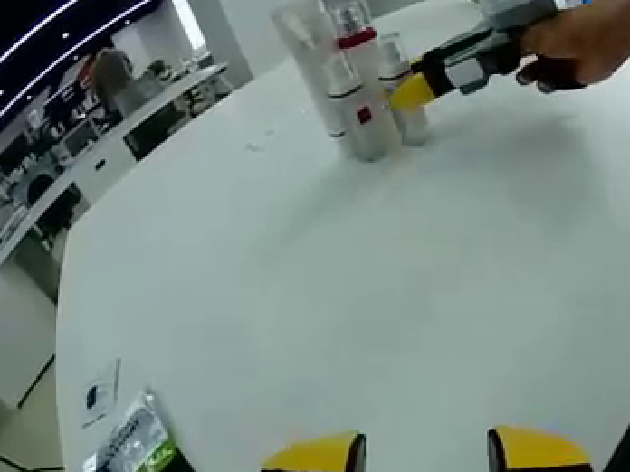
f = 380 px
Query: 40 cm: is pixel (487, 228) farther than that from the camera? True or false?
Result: False.
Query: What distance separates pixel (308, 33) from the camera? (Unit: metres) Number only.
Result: 0.345
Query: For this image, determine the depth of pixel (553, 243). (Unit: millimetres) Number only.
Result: 219
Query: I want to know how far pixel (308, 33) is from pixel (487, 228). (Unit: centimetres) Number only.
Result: 25.6
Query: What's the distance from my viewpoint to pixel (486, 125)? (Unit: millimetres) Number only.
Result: 364
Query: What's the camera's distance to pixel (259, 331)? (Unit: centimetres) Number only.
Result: 28.7
